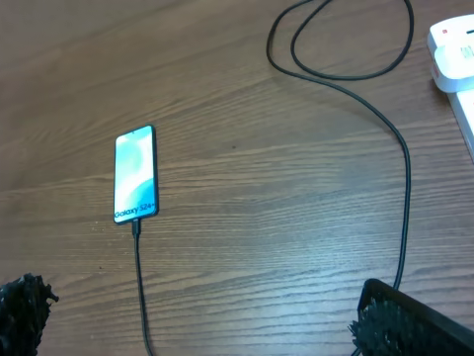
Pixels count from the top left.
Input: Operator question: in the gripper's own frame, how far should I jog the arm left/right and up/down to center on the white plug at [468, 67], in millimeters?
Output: Right 266 millimeters; up 38 millimeters.
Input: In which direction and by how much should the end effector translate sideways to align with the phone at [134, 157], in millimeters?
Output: Left 116 millimeters.
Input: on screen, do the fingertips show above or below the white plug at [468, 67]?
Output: Below.
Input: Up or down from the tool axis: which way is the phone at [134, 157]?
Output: Down.
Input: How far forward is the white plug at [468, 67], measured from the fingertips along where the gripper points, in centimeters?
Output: 27.0 centimeters.
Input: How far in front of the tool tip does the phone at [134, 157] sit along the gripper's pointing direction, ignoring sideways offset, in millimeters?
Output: 409 millimeters.
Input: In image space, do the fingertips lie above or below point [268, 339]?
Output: Above.
